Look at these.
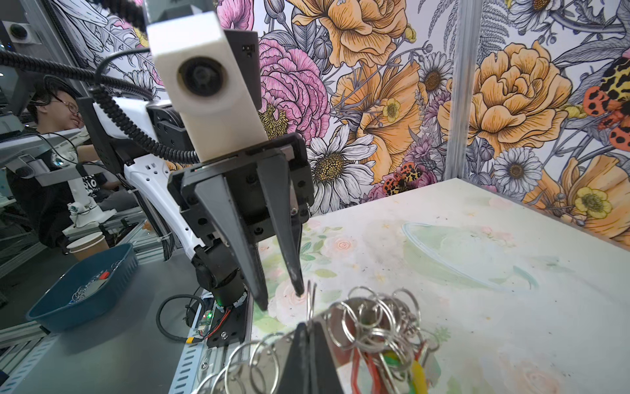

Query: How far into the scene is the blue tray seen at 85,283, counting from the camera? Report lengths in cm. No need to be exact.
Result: 64 centimetres
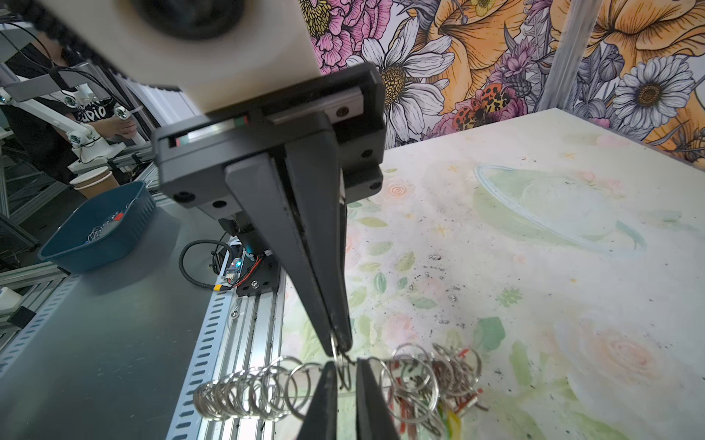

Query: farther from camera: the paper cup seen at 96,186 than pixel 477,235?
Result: Yes
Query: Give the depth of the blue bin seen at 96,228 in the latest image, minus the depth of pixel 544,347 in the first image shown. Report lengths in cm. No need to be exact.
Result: 32 centimetres
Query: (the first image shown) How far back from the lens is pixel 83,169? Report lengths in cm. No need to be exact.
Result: 60 centimetres
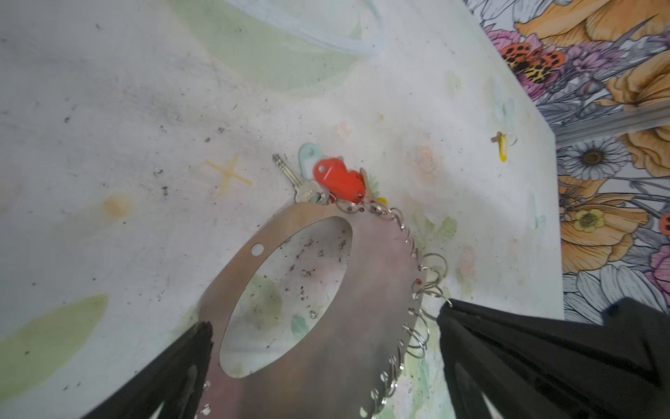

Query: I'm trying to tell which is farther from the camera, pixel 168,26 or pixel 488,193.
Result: Pixel 488,193
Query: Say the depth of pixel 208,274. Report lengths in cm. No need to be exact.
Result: 15 centimetres
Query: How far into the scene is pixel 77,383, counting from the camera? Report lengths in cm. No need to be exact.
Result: 12 centimetres
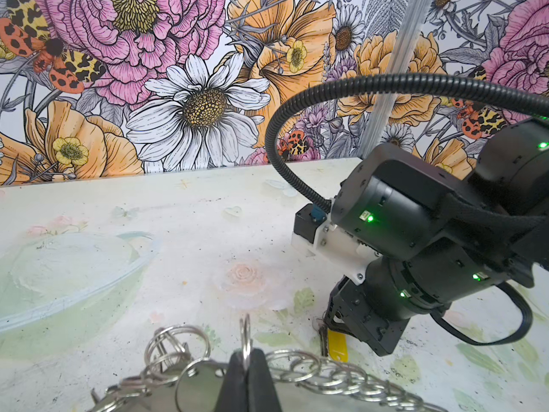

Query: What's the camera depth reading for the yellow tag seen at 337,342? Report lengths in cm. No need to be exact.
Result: 36 centimetres
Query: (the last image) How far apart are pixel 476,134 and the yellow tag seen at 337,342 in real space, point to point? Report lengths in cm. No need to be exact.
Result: 65 centimetres
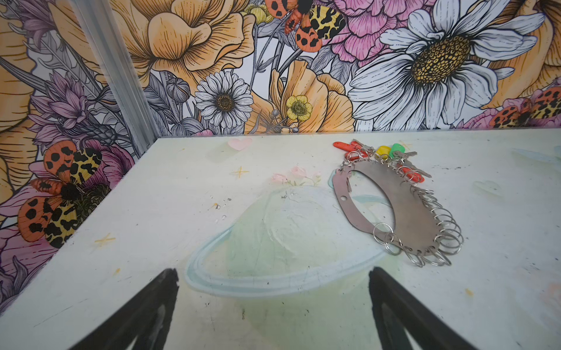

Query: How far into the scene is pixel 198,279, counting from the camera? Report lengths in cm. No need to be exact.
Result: 21 centimetres
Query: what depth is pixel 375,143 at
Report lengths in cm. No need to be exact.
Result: 40 centimetres
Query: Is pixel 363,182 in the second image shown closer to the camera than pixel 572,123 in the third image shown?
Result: Yes
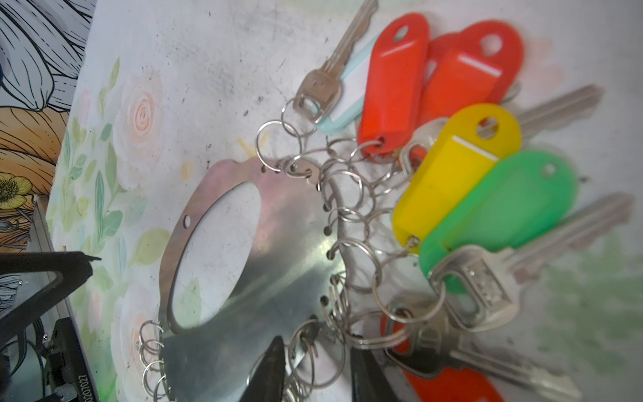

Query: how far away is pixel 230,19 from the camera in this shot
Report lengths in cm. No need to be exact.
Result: 15 centimetres
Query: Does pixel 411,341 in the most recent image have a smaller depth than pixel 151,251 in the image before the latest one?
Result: Yes
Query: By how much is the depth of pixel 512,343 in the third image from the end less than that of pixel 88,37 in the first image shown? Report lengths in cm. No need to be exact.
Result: 11 centimetres
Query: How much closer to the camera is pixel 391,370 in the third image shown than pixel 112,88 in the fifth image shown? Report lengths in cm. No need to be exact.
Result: 25 centimetres
